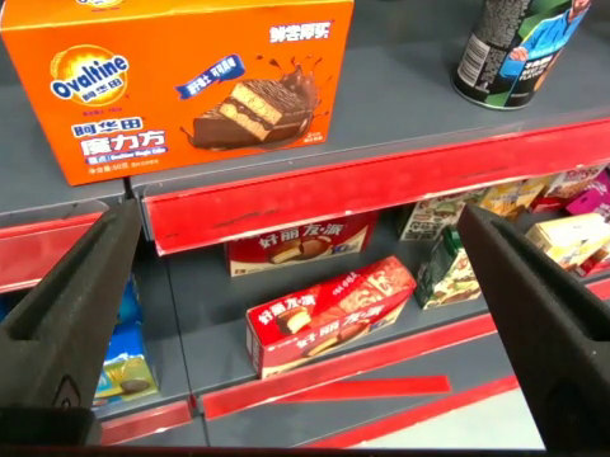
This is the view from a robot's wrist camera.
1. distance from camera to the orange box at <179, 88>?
approximately 236 millimeters
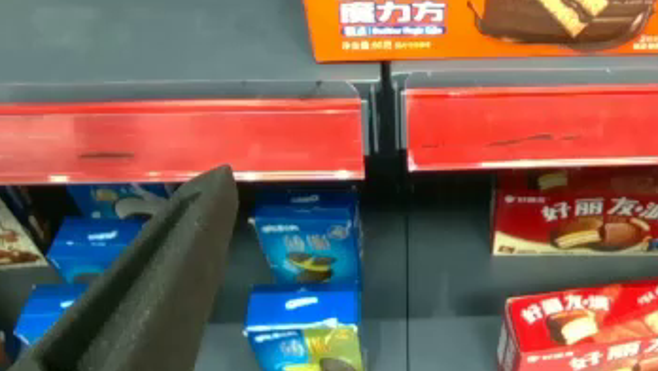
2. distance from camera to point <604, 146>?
approximately 305 millimeters
